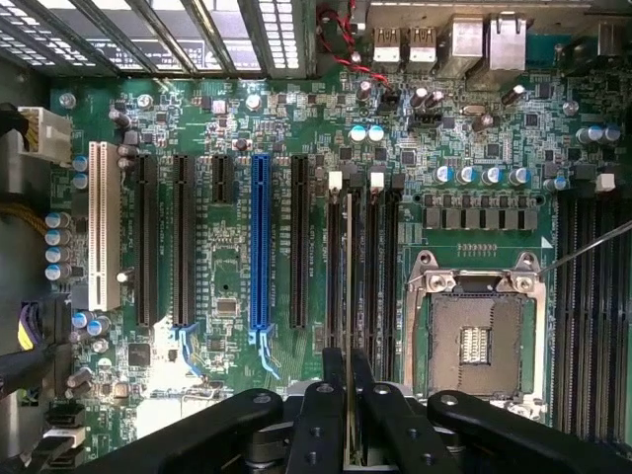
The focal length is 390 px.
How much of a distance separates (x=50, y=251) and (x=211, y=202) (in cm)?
8.6

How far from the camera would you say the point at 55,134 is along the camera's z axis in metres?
0.191

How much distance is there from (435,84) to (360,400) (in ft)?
0.561

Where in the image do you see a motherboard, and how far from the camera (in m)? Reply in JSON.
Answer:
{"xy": [227, 326], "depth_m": 0.211}

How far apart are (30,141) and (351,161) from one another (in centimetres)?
15.6

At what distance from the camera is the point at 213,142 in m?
0.209

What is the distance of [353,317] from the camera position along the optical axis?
209mm

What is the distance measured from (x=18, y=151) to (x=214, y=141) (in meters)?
0.093

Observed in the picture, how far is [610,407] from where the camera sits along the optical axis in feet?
0.686

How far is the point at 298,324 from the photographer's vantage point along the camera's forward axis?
0.204 metres

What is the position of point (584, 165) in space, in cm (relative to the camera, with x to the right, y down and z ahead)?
(14.3, -4.1, 20.5)

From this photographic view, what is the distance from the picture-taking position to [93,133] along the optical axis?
208 mm

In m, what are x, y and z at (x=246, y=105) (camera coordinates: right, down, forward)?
(-0.037, -0.073, 0.208)

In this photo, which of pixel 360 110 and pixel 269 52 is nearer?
pixel 269 52

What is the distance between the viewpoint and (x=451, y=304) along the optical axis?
0.208 metres

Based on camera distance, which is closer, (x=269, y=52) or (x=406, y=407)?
(x=406, y=407)

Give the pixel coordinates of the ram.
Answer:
[349,296]

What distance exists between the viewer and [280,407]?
99 millimetres

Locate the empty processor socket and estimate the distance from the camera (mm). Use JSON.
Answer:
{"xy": [477, 341], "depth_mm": 210}

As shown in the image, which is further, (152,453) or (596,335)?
(596,335)
